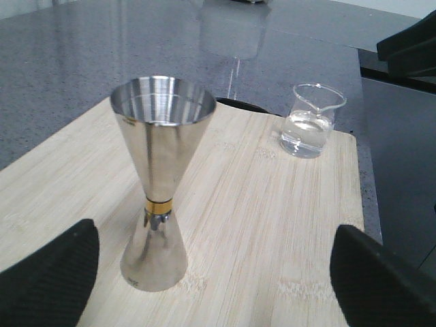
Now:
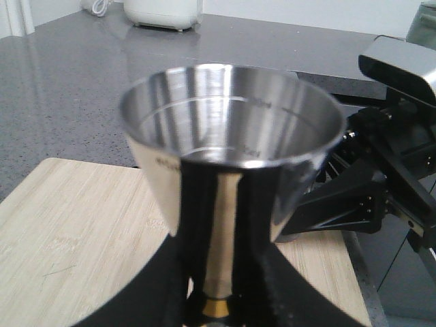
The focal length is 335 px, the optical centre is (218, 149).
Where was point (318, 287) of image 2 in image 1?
[326, 187]
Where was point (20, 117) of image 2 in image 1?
[114, 53]
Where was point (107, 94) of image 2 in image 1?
[182, 46]
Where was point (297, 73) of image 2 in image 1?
[358, 50]
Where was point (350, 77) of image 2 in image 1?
hidden
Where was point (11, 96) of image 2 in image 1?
[108, 38]
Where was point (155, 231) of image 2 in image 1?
[209, 133]
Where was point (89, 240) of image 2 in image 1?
hidden
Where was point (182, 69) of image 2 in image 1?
moved
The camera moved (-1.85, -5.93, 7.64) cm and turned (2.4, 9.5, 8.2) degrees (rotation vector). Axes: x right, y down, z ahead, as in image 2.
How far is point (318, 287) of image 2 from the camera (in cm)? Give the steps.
Match in image 1: (326, 187)
Lens distortion: small
Corrected for the turn = (326, 187) rotated by (-2.4, -9.5, -8.2) degrees = (273, 188)
Disparity in y = 188 - 287 = -99 px
Pixels from centre = 188 - 149 = 39 px
Depth = (focal length · move down - pixels from centre · move ahead) / disparity = (335 · (-5.93) - 39 · 7.64) / (-99) = (-1986.55 - 297.96) / (-99) = -2284.51 / (-99) = 23.1 cm
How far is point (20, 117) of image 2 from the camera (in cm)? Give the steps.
Match in image 1: (114, 53)
Lens distortion: small
Corrected for the turn = (114, 53) rotated by (-2.4, -9.5, -8.2) degrees = (38, 82)
Disparity in y = 82 - 117 = -35 px
Pixels from centre = 82 - 149 = -67 px
Depth = (focal length · move down - pixels from centre · move ahead) / disparity = (335 · (-5.93) - (-67) · 7.64) / (-35) = (-1986.55 - (-511.88)) / (-35) = -1474.67 / (-35) = 42.1 cm
